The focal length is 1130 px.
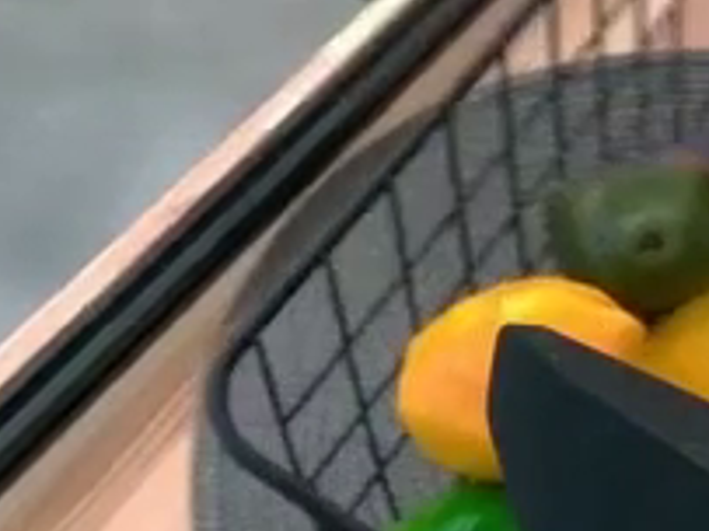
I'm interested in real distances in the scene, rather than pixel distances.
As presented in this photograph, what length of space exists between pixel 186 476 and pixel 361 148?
15.7 cm

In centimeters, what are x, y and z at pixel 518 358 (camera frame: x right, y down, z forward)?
(1.4, 0.8, 10.7)

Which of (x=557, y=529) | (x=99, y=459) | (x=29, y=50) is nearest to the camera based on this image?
(x=557, y=529)

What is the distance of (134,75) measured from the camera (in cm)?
170.9

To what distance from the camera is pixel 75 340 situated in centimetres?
38.9

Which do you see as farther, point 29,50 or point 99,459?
point 29,50

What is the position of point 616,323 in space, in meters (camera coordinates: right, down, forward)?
(0.062, 0.013, 0.298)

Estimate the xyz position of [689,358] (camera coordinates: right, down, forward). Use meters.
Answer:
(0.086, 0.024, 0.326)

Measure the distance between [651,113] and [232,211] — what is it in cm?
16.6

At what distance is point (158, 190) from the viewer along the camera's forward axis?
1.56 meters

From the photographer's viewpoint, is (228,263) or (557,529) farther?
(228,263)

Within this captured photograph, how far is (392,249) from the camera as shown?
1.399ft

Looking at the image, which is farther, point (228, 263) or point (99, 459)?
point (228, 263)

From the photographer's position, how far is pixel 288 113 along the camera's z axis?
0.45 m

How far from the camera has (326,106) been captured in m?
0.46

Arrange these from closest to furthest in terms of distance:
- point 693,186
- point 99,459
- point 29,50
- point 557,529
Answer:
point 557,529
point 693,186
point 99,459
point 29,50

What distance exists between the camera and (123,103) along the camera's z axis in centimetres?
167.0

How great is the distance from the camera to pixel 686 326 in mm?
326

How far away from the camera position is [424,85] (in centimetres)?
48.2

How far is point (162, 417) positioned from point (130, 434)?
12mm

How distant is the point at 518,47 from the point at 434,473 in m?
0.21

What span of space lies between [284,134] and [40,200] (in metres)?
1.18

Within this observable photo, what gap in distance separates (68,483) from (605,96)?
25.6cm
